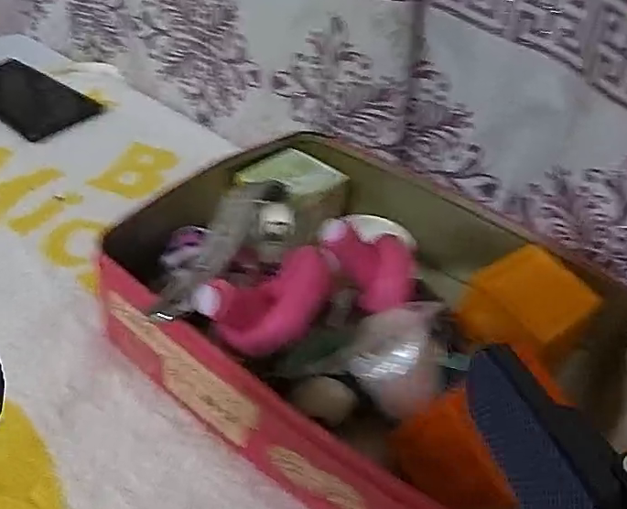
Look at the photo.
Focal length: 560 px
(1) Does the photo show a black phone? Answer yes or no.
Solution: Yes
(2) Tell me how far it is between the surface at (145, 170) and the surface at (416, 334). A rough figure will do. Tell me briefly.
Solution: Somewhere around 254 mm.
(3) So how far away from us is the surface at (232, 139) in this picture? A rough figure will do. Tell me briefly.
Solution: Estimated at 443 mm.
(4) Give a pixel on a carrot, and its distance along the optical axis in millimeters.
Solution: I don't see any carrot in this image.
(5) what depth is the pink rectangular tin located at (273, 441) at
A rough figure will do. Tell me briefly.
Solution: It's roughly 219 mm from the lens.
